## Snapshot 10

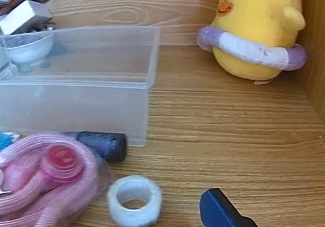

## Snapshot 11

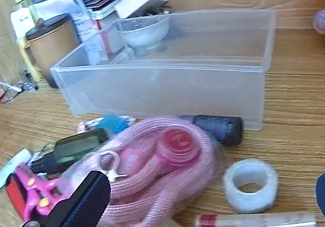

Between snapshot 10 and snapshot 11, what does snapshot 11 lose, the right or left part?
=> right
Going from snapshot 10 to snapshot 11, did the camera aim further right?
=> no
